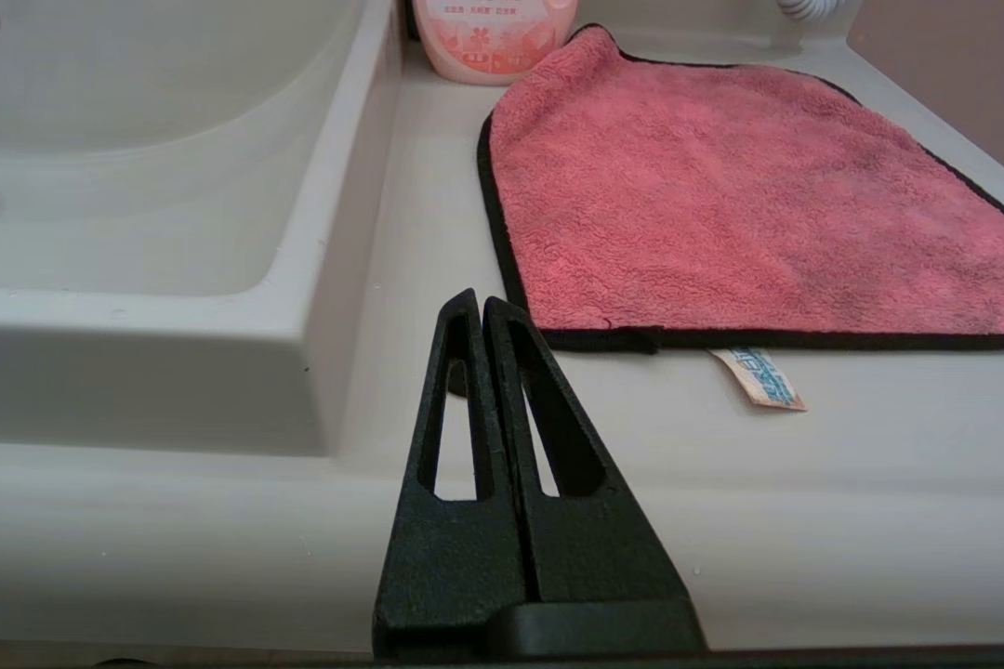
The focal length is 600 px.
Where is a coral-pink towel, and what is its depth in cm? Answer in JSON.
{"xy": [723, 212], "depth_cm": 30.4}
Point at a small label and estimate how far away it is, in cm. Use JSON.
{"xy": [760, 377], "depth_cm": 22.4}
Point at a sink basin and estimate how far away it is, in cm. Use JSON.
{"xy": [165, 136], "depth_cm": 41.9}
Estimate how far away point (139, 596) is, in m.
0.175
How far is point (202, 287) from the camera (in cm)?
29.2
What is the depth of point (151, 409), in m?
0.180
